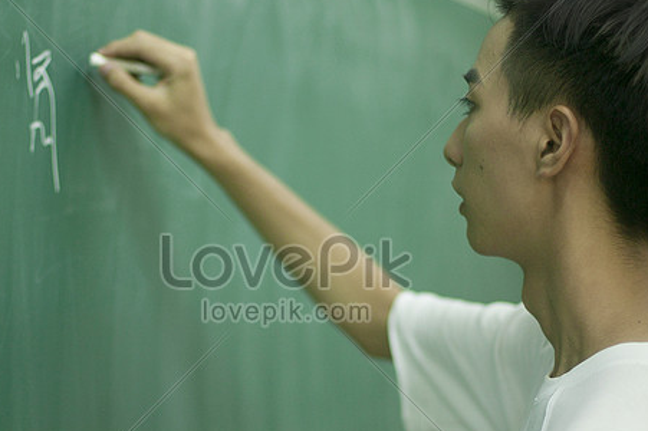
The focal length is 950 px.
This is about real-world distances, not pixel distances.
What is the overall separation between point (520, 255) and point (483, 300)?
1.05m

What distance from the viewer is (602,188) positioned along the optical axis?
0.97m

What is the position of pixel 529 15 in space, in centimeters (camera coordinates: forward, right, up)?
(101, 21, 21)

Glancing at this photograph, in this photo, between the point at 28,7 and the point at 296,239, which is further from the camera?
the point at 296,239

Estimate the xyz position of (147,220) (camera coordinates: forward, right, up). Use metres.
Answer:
(1.17, -0.22, -0.01)

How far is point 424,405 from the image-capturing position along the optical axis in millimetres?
1265

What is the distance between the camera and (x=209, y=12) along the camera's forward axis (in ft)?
4.18

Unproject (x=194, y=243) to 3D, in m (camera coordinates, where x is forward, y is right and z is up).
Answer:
(1.24, -0.17, -0.04)

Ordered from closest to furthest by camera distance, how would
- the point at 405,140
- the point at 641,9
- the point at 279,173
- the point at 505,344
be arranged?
the point at 641,9, the point at 505,344, the point at 279,173, the point at 405,140

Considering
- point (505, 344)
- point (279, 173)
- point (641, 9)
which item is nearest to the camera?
point (641, 9)

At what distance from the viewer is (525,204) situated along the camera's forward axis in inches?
39.4

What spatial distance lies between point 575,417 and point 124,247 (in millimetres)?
569

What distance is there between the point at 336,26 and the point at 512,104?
1.99 ft

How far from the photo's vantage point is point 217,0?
129 centimetres

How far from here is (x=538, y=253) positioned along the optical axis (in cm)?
101

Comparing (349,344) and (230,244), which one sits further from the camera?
(349,344)

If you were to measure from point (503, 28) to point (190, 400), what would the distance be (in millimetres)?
596

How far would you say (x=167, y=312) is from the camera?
3.91ft

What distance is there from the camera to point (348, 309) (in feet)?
4.32

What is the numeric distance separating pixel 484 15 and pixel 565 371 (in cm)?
128

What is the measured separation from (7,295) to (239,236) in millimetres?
387

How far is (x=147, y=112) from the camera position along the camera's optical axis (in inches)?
45.0

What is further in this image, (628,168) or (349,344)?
(349,344)
